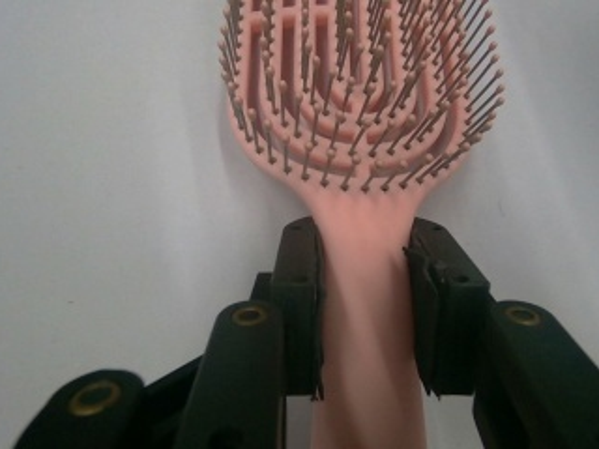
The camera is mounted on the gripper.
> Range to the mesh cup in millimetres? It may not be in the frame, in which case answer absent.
absent
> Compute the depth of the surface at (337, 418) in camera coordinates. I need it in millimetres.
~74 mm
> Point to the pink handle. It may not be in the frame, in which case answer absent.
(367, 309)
